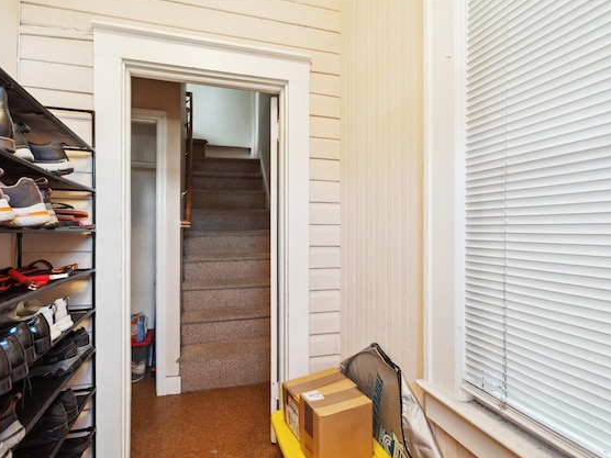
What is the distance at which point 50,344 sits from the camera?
0.99 metres

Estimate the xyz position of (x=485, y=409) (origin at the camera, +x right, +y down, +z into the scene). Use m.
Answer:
(0.52, 0.52, 0.94)

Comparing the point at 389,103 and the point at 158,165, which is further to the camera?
the point at 158,165

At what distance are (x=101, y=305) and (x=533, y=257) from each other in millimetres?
1649

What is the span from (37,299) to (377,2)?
2.05m

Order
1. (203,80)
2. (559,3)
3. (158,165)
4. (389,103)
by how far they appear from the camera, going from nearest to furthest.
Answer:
(559,3), (389,103), (203,80), (158,165)

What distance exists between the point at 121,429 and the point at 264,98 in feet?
13.3

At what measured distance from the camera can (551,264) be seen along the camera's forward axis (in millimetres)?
771

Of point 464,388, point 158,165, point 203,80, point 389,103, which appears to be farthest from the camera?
point 158,165

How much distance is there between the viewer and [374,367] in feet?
4.11

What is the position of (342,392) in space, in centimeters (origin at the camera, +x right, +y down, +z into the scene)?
(13, 61, 117)

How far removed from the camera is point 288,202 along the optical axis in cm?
173

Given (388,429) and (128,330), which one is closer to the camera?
(388,429)

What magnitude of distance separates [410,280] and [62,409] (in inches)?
55.0

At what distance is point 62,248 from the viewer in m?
1.38

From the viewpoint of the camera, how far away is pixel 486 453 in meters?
0.88

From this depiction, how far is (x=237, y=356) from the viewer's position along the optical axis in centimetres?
252

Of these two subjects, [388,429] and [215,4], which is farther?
[215,4]

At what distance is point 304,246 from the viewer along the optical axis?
1748 millimetres

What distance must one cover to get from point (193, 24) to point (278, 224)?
3.72 ft

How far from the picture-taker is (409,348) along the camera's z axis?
1238 mm

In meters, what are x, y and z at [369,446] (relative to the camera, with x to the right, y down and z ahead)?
(0.22, 0.75, 1.10)

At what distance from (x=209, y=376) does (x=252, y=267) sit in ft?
3.40
